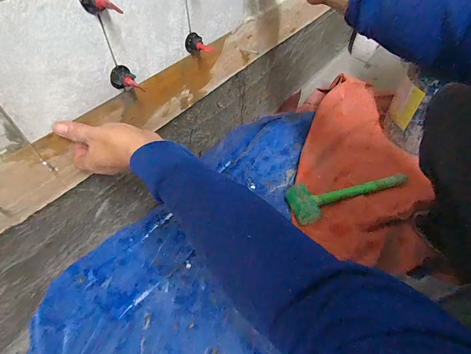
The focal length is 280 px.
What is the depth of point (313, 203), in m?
0.732
